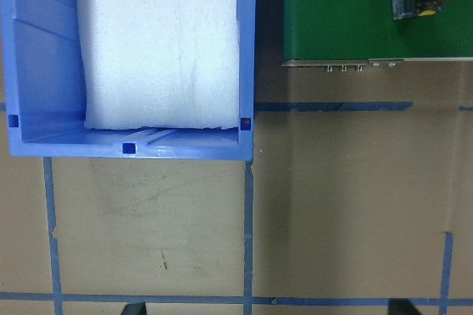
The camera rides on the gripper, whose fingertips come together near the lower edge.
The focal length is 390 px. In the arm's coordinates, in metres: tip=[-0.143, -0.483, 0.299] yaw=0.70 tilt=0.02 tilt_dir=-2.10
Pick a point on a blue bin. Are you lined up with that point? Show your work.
Blue bin: pixel (46, 97)
Where the gripper would land: (252, 187)
Offset right in the picture ≈ -0.189 m
Offset up in the picture ≈ 0.103 m
Picture right, in the arm's axes = (cos(yaw), sin(yaw)) = (cos(0.70), sin(0.70)) = (0.765, 0.644)
Picture up, in the arm's axes = (-sin(yaw), cos(yaw)) = (-0.644, 0.765)
Move = offset right × picture right + offset up × picture up = -0.189 × (0.765, 0.644) + 0.103 × (-0.644, 0.765) = (-0.211, -0.043) m
Target = tip + move = (-0.143, -0.483) + (-0.211, -0.043) = (-0.354, -0.526) m
Distance to move = √((-0.211)² + (-0.043)²) = 0.215 m
Lined up (within 0.02 m)? 0.215 ≥ 0.02, so no
